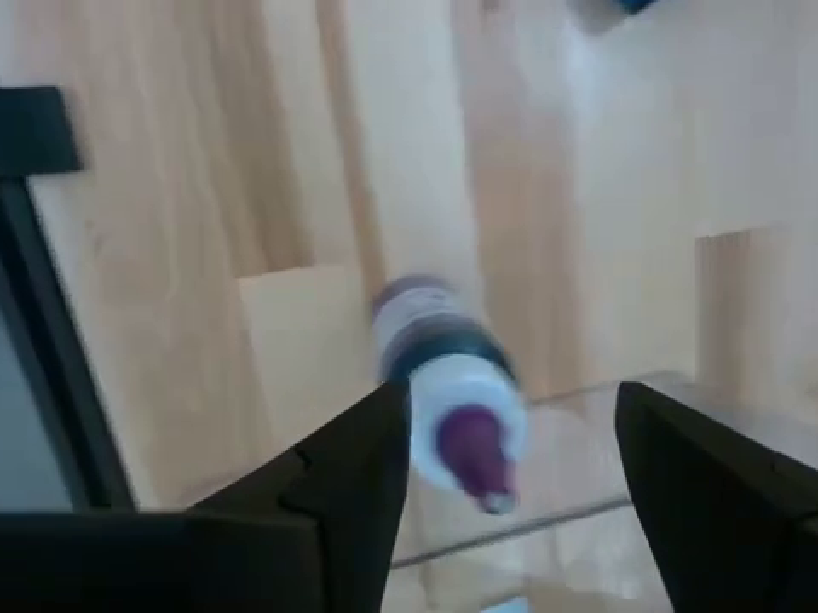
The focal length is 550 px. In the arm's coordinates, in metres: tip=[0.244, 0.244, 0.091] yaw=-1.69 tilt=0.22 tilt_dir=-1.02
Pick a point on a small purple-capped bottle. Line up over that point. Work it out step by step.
Small purple-capped bottle: pixel (437, 390)
Spot straight below the gripper: (505, 384)
Offset right in the image ~ -0.015 m
Offset up in the image ~ -0.001 m
Image right, in the arm's axes = (cos(yaw), sin(yaw)) = (cos(-1.69), sin(-1.69)) = (-0.119, -0.993)
Image up, in the arm's axes = (-sin(yaw), cos(yaw)) = (0.993, -0.119)
Move = offset right * image right + offset up * image up = -0.015 * (-0.119, -0.993) + (-0.001) * (0.993, -0.119) = (0.001, 0.015) m
Target = tip + move = (0.244, 0.244) + (0.001, 0.015) = (0.245, 0.259) m
Distance to move = sqrt(0.001**2 + 0.015**2) = 0.015 m
Lined up already (within 0.02 m)? 0.015 < 0.02, so yes
